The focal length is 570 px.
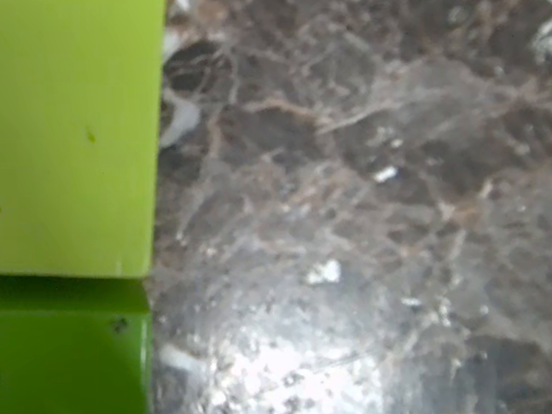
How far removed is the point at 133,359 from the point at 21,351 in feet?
0.055

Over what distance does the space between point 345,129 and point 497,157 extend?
0.085 feet

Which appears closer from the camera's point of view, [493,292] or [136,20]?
[136,20]

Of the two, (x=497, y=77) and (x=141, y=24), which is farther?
(x=497, y=77)

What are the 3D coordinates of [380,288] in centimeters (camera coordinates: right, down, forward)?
(1.6, 1.3, 11.5)

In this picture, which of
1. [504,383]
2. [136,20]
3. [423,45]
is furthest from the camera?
[504,383]

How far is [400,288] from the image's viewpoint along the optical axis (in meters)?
0.116

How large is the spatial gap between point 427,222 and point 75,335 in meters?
0.064

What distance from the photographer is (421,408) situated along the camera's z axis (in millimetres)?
124

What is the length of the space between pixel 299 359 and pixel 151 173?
4.8 centimetres

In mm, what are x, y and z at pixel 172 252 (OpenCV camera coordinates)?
(-18, 7, 101)

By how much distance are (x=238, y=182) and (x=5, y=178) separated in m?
0.041

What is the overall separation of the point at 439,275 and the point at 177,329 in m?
0.046

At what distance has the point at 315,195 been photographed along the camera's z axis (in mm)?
107

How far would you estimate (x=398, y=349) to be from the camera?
119 millimetres

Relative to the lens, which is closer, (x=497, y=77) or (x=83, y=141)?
(x=83, y=141)

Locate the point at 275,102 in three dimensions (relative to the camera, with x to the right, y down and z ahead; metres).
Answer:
(-0.001, -0.016, 0.101)

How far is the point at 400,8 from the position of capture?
10.3 centimetres

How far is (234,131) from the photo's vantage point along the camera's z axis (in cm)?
10.0

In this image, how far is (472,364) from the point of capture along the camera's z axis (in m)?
0.124

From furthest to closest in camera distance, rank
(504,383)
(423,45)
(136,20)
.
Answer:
(504,383) → (423,45) → (136,20)

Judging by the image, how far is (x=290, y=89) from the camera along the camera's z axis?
101 mm

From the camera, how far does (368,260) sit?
113 millimetres
